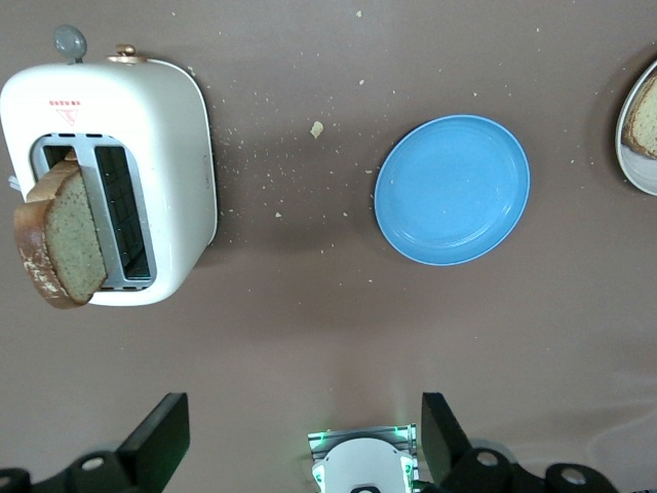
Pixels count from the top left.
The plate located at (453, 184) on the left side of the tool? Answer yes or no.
no
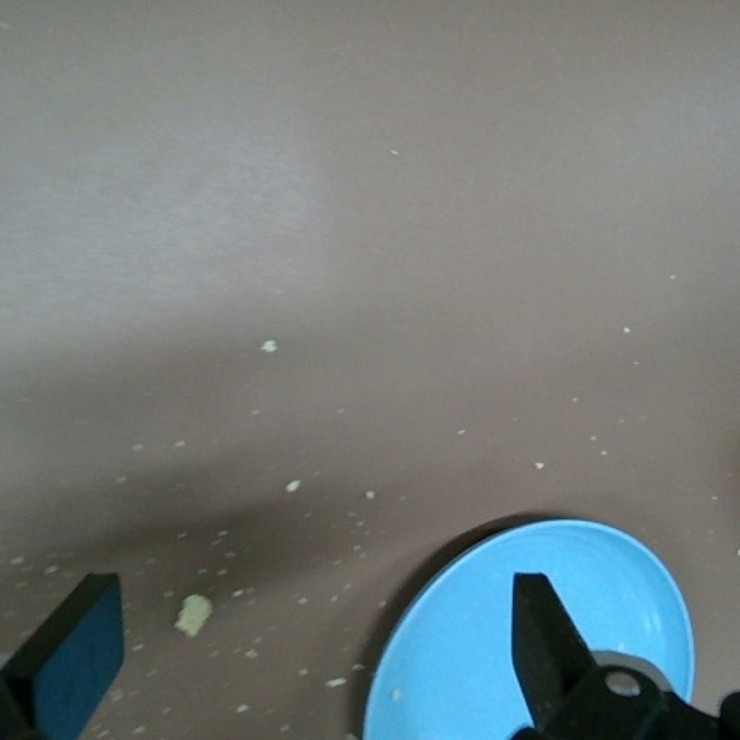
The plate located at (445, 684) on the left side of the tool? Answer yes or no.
no
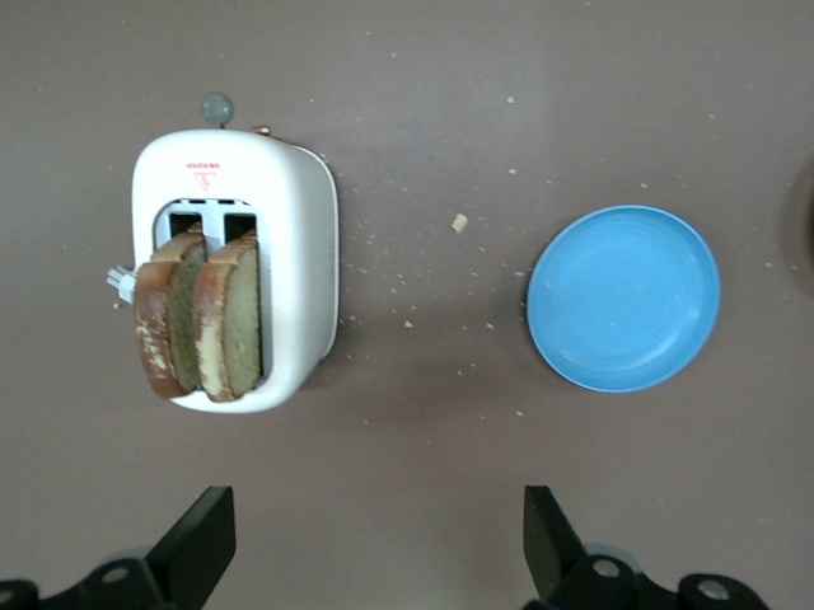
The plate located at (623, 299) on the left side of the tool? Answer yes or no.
no
